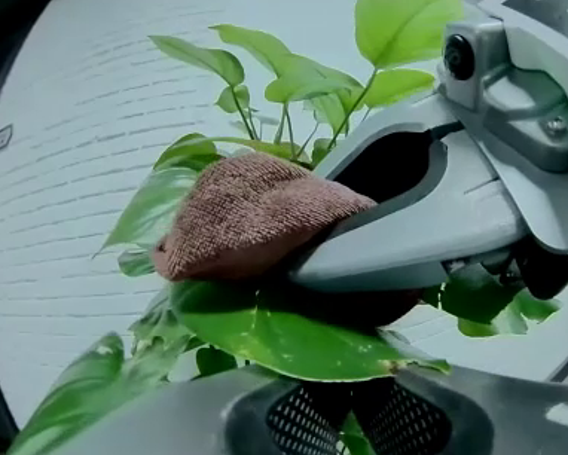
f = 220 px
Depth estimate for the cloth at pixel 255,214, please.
0.102 m
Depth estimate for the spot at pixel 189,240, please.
0.098 m
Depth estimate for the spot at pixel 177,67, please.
0.728 m
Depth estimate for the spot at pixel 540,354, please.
0.649 m
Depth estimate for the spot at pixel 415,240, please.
0.078 m
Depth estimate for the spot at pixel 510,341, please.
0.654 m
